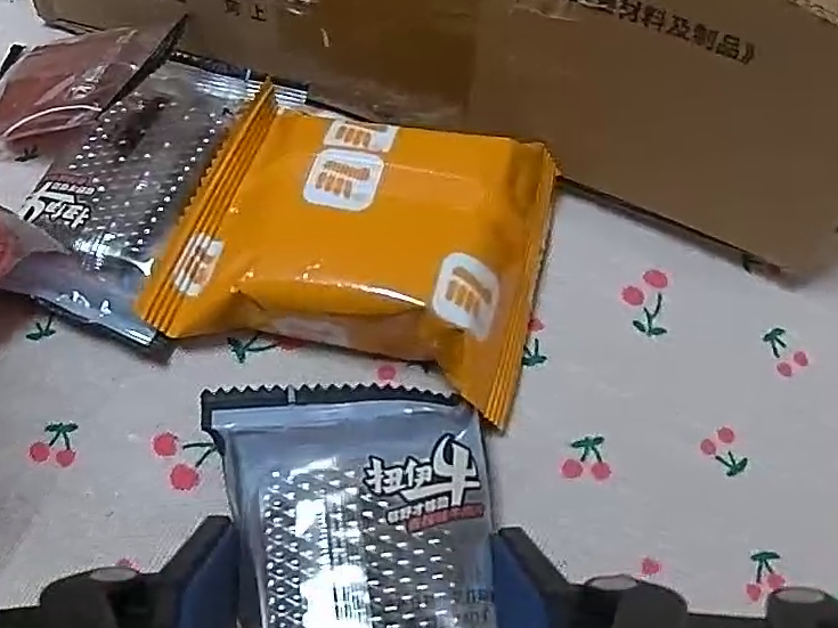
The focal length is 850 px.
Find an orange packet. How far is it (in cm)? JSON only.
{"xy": [380, 239], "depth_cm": 17.6}
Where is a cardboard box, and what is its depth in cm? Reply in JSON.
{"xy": [709, 96], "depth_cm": 17.2}
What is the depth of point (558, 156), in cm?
20.7
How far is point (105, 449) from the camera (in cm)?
17.9
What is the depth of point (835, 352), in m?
0.194
